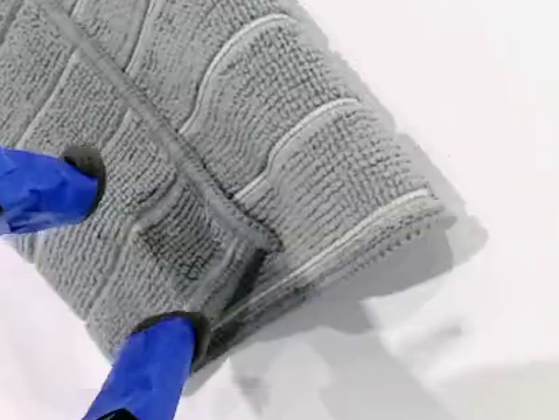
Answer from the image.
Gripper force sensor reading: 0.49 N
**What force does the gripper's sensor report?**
The gripper's force sensor reads 0.49 N.

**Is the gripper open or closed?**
Open

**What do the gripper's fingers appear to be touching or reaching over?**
A grey striped cloth

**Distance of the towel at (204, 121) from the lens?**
about 0.145 m

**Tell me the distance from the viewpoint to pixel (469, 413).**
about 0.143 m

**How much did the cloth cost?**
I can't tell the cloth's price from a photo.

